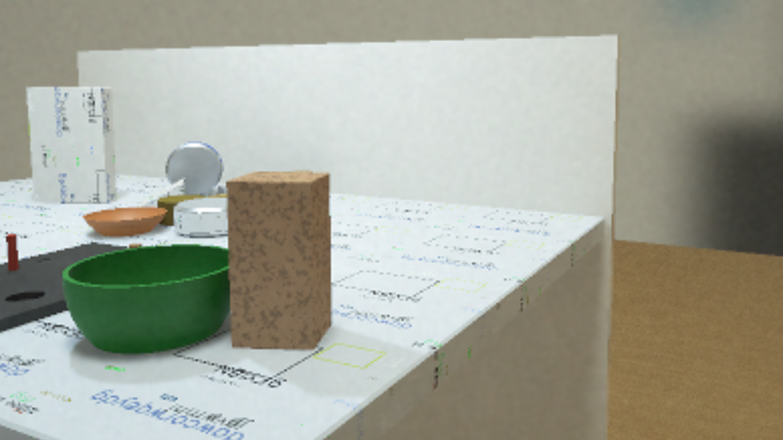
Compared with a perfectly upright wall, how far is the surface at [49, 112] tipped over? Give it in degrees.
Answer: 0
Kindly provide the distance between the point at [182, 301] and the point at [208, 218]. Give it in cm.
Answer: 35
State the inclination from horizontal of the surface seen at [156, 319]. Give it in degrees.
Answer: 76
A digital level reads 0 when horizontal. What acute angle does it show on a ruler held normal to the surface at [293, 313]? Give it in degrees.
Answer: 0
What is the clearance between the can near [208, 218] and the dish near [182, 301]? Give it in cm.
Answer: 24
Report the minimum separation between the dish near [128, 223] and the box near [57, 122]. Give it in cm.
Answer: 18
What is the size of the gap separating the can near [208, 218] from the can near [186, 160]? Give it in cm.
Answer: 24
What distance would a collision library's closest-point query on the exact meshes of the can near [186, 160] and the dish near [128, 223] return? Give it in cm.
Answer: 21
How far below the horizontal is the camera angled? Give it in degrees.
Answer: 11
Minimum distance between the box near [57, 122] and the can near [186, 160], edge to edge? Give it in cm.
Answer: 7
